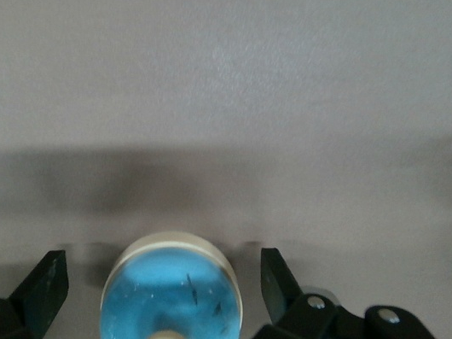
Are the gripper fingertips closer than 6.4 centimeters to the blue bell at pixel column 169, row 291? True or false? True
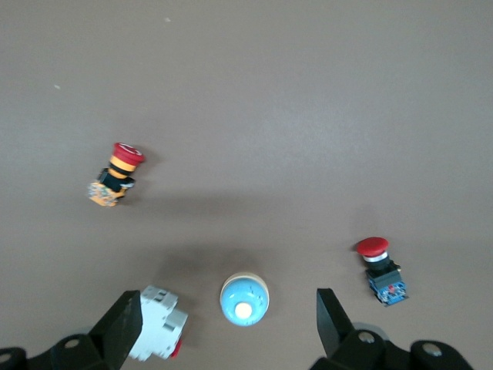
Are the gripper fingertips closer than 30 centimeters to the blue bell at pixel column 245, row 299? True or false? True
